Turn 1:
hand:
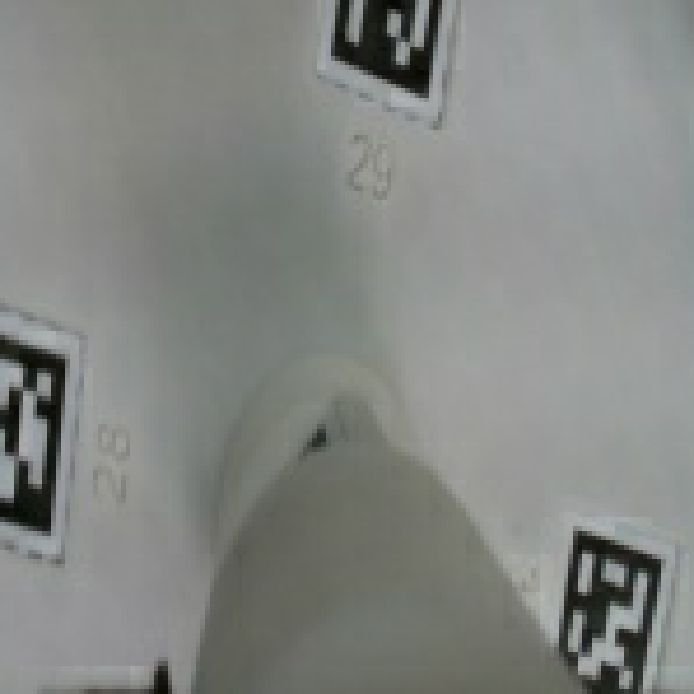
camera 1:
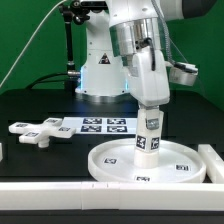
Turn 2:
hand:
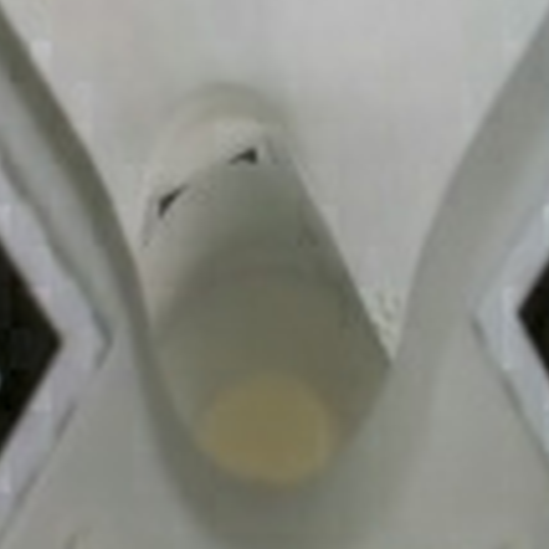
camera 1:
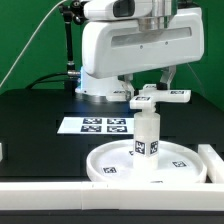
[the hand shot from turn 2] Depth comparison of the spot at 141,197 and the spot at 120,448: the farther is the spot at 141,197.
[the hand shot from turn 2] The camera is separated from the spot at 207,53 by 19.3 cm.
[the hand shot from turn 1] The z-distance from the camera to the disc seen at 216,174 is 14.1 cm.
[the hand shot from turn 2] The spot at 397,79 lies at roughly 20.1 cm from the camera.
